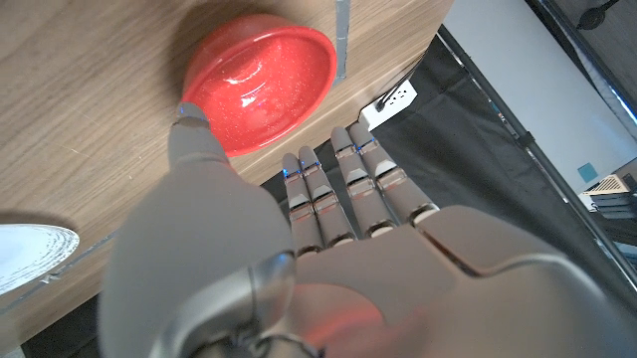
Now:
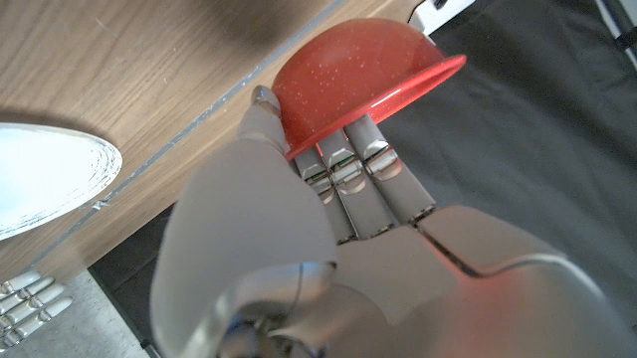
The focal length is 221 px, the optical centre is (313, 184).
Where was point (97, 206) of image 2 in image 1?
[45, 280]
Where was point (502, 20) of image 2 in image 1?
[431, 120]
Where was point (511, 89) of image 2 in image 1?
[445, 173]
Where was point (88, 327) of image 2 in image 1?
out of view
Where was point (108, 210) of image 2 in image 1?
[58, 282]
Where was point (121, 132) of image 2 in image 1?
[84, 216]
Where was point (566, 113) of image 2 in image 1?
[492, 195]
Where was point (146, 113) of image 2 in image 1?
[110, 201]
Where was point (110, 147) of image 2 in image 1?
[68, 231]
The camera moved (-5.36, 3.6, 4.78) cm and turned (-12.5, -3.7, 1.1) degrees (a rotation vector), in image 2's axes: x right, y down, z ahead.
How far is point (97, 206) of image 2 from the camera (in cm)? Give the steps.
Same point in image 1: (45, 280)
Lens distortion: small, but non-square pixels can throw off triangulation
Estimated depth ~ 39.0 cm
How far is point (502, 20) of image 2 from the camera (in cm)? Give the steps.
Same point in image 1: (431, 120)
Lens distortion: small, but non-square pixels can throw off triangulation
Estimated depth ~ 46.5 cm
